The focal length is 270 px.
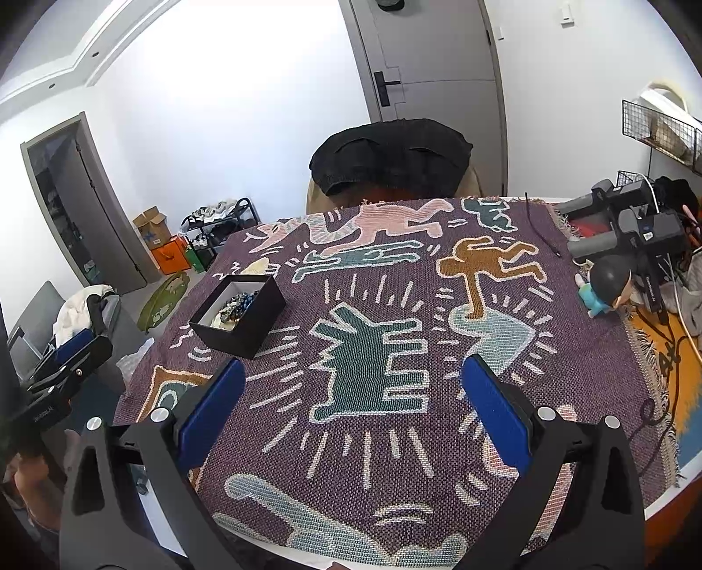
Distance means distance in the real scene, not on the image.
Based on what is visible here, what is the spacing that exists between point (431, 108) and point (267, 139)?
3.675ft

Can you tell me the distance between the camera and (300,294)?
0.446m

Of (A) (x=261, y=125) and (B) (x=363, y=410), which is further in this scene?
(A) (x=261, y=125)

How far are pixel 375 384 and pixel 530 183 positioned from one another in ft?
5.121

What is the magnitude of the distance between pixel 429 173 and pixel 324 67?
1265 mm

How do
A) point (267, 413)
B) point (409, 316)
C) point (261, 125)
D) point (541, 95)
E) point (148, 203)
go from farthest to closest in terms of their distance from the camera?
point (148, 203), point (261, 125), point (541, 95), point (409, 316), point (267, 413)

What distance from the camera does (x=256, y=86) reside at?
1374 millimetres

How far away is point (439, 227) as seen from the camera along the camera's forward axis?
0.503 m

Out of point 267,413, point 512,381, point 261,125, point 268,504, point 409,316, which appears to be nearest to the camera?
point 268,504

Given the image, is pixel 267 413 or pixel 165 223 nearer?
pixel 267 413

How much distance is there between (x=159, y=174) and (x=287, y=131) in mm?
1297

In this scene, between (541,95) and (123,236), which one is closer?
(541,95)

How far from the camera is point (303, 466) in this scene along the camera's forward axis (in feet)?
0.752

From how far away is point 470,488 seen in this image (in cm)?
17.5

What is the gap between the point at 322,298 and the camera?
16.79 inches

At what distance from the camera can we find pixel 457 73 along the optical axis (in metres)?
1.193

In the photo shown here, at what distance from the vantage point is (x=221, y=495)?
0.677ft

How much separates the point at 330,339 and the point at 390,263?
0.172 metres

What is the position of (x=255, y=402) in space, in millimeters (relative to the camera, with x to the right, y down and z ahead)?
(-119, 147, 301)

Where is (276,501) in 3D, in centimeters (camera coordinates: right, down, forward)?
(-7.5, 21.7, 20.0)

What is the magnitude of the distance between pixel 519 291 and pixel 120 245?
3263 mm

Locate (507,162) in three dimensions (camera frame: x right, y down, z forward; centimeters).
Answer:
(107.8, -84.2, 150.2)

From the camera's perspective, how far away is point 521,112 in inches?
41.96
